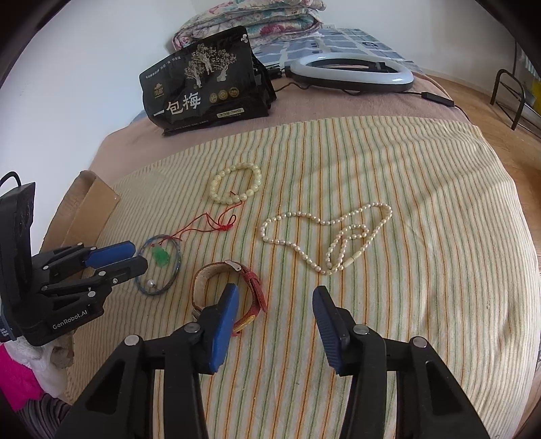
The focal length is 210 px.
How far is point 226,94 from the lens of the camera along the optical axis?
0.255m

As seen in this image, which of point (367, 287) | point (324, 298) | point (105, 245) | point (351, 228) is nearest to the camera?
point (324, 298)

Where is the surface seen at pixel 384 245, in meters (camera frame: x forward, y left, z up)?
(0.150, -0.091, -0.009)

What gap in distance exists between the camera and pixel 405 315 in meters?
0.122

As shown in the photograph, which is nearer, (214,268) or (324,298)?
(324,298)

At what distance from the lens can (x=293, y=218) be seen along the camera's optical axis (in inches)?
7.17

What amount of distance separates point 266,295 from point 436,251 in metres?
0.147

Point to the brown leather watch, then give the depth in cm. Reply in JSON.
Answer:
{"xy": [216, 270], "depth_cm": 17.1}

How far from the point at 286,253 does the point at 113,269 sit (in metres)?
0.151

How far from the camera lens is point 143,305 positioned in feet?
0.596

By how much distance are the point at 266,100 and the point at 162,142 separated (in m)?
0.220

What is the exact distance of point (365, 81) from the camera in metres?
0.233

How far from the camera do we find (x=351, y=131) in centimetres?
21.6

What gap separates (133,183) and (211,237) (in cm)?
23.2

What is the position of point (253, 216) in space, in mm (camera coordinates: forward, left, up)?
(194, 17, 17)

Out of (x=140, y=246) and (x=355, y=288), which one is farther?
(x=140, y=246)

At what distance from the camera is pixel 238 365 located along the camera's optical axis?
0.138 meters

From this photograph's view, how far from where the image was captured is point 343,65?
0.342m
